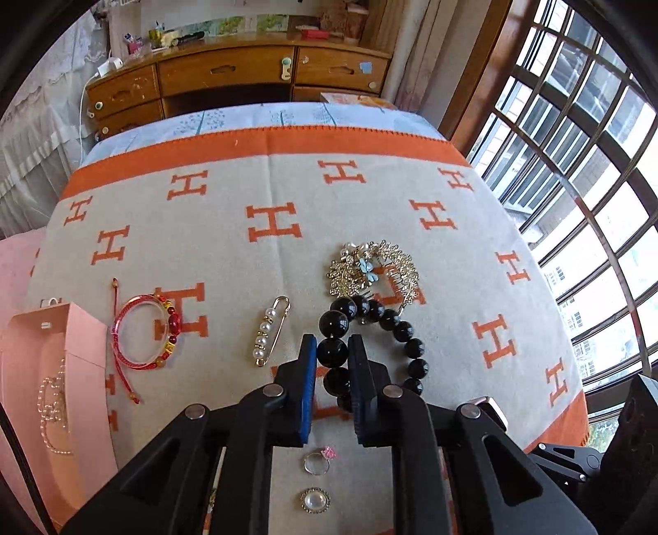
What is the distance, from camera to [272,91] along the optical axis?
0.726m

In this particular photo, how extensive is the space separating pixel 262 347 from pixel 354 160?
0.801 ft

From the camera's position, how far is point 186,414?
6.3 centimetres

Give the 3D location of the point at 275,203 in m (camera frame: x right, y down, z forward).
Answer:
(-0.050, -0.073, 0.233)

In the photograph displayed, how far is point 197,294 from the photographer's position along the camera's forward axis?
177mm

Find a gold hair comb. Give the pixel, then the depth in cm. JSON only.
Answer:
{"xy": [374, 269], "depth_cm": 21.1}

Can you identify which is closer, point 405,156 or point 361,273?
point 361,273

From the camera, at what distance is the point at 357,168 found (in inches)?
11.04

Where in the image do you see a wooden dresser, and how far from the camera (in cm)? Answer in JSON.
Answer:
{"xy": [230, 77], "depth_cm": 62.3}

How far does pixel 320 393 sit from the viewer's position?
157mm

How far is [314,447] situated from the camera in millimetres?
138

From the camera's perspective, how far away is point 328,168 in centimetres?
27.3

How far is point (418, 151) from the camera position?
0.333 meters

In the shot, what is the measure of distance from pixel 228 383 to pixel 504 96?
3.230 feet

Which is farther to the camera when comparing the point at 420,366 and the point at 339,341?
the point at 420,366

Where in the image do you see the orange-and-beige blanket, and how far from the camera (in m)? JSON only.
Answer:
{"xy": [247, 255], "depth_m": 0.201}

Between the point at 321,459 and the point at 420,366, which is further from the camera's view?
the point at 420,366

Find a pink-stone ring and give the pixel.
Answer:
(319, 460)

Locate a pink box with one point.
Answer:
(45,370)

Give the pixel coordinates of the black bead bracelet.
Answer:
(412, 349)

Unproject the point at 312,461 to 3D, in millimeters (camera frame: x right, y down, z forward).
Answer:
(-10, 117, 133)

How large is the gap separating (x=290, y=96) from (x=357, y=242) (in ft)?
2.757

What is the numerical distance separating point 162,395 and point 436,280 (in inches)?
9.60
